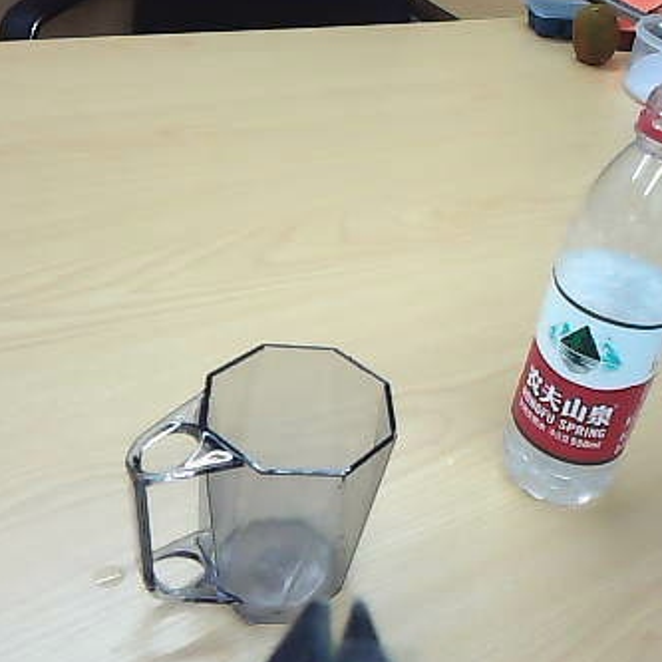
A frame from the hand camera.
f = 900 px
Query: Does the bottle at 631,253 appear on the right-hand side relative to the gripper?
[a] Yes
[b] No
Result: [a]
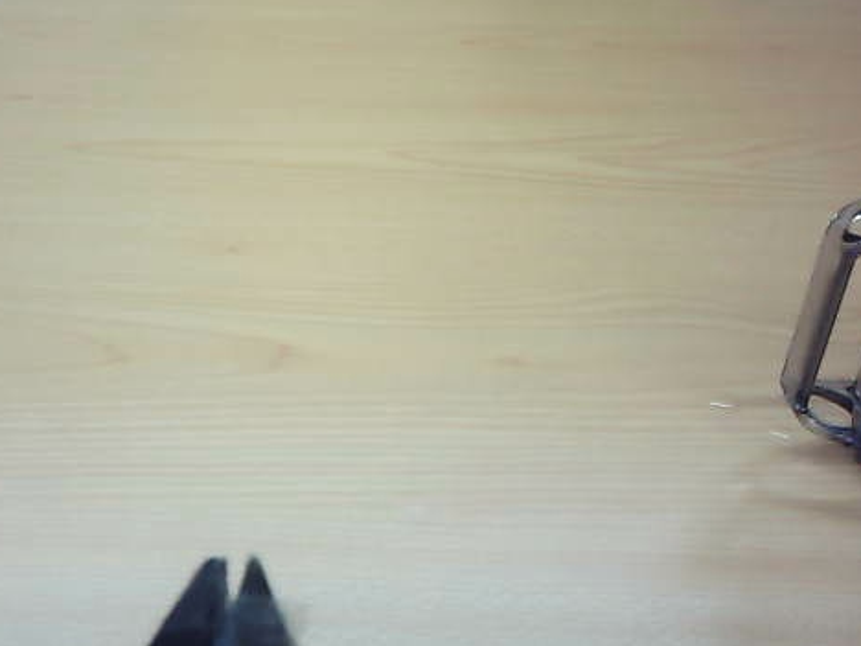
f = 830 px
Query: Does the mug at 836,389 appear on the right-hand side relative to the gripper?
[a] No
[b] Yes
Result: [b]
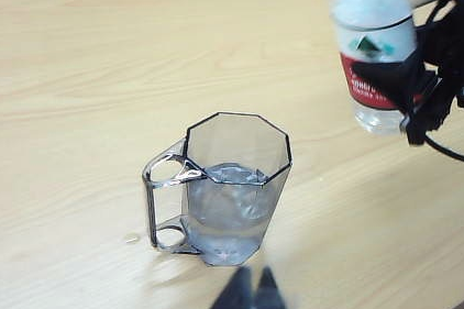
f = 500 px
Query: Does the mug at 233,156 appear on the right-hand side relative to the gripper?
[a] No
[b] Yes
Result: [a]
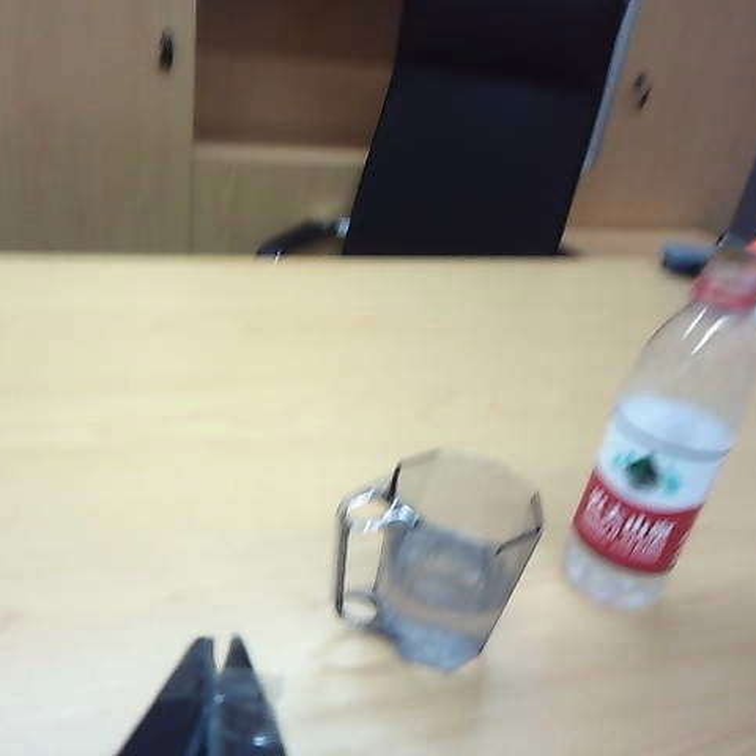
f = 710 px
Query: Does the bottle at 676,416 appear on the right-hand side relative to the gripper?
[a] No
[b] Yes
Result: [b]
